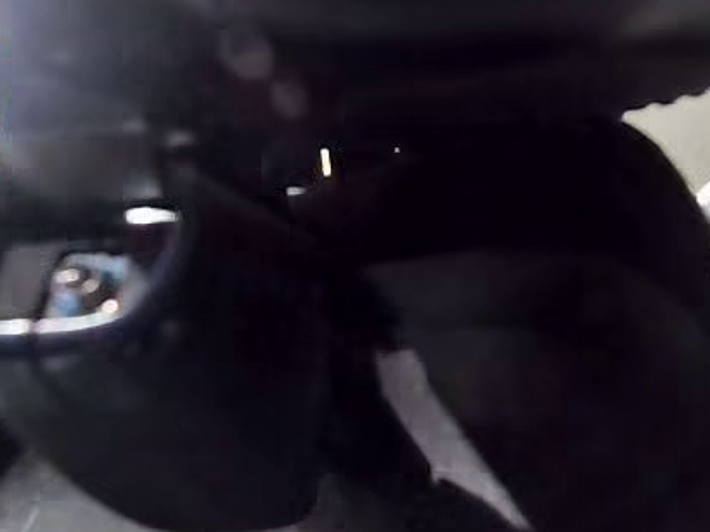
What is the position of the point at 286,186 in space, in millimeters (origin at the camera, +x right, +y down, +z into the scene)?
(-9, -11, 72)

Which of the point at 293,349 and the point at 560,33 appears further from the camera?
the point at 293,349

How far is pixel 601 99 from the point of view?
6.1 cm

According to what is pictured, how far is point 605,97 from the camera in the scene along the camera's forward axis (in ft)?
0.200

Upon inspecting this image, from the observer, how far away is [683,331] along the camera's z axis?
0.075 metres

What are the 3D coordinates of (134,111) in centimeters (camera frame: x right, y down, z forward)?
(-2.5, -1.7, 5.8)

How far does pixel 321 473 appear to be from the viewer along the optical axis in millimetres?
80

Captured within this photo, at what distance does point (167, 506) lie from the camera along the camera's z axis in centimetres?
7.1

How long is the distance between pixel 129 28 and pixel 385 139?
0.031 metres

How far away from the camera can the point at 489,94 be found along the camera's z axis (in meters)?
0.059

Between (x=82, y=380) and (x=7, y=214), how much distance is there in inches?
0.84

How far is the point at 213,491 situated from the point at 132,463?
0.038 feet

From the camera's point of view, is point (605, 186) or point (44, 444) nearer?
point (44, 444)

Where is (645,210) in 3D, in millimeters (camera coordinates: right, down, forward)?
(45, -9, 80)

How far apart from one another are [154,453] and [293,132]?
0.042 m

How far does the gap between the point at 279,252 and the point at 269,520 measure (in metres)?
0.039

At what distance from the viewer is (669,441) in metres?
0.071

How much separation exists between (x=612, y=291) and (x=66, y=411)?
7.4cm

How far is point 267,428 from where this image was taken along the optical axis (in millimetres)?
70

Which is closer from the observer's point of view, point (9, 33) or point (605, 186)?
point (9, 33)

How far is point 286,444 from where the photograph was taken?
0.239ft
